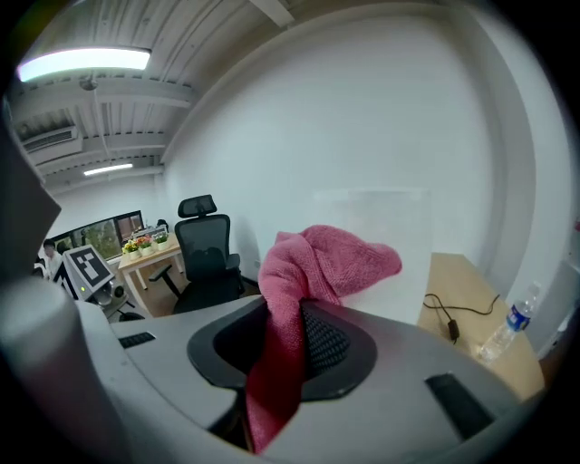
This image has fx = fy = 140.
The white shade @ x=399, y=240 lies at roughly 27.7 in from the camera.
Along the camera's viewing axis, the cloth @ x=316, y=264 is 4.2 in out.
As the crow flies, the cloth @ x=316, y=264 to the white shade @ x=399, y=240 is 35.6 in.
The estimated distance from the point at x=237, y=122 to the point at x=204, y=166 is 35.3 in.
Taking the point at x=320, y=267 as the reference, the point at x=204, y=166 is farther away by 64.3 in.
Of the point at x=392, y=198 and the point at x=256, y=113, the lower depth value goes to the point at x=392, y=198.
